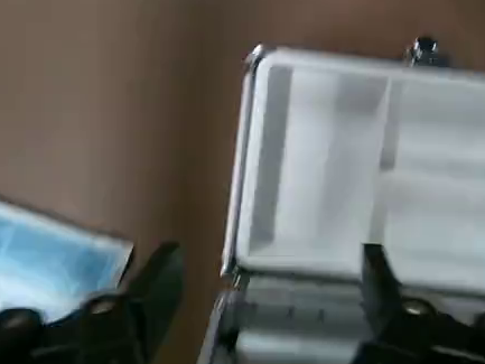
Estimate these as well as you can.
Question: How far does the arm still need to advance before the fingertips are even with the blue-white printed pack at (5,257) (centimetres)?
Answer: 22.7

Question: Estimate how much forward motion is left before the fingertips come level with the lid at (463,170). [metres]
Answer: 0.138

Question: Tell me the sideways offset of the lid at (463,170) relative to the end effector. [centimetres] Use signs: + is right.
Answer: +11.8

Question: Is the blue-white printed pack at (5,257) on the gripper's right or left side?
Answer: left

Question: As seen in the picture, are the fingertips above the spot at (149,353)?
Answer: yes

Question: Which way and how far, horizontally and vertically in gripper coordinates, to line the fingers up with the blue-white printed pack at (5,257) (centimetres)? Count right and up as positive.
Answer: (-26.6, -10.8)

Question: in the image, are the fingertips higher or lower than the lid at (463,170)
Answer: lower

